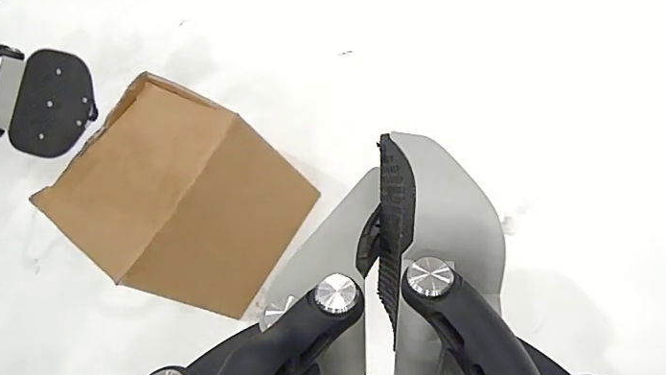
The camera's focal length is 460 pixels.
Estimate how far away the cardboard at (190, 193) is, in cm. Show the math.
Actual span ~ 7.8 cm
Edge pixels: (114, 281), (249, 127)
Span in the image = sqrt((249 - 114)**2 + (281 - 127)**2) = 205 px
Distance from the camera = focal length * actual span / span in the image = 460 * 7.8 / 205 = 17.5 cm
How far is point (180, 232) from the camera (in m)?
0.190
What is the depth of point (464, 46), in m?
0.271
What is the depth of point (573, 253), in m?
0.197
